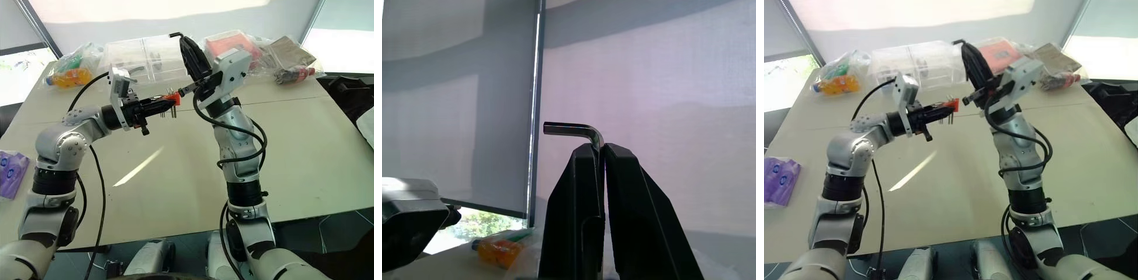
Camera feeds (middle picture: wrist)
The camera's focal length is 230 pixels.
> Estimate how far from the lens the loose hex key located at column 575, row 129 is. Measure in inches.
4.2 inches, roughly.
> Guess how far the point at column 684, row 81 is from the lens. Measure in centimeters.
62.4 centimeters from the camera.
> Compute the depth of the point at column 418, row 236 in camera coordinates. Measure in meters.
Its depth is about 0.142 meters.
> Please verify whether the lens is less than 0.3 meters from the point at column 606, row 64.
nope
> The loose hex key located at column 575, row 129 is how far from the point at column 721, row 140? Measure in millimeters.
roughly 608 millimeters
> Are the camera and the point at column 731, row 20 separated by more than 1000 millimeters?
nope
